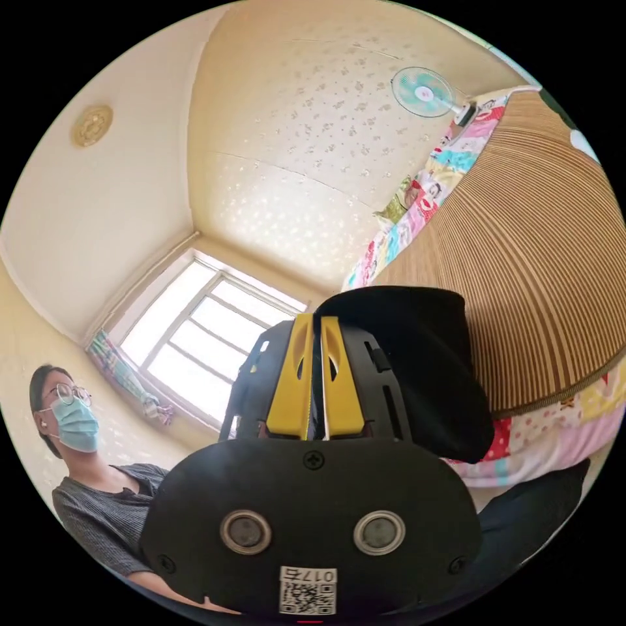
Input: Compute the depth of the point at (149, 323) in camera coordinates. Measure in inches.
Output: 75.4 in
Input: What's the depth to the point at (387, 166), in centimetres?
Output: 111.5 cm
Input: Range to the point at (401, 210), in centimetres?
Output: 111.3 cm
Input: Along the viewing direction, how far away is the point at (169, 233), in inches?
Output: 81.3 in
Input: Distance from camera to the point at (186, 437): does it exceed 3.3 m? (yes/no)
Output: no
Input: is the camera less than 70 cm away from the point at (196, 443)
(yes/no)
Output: no
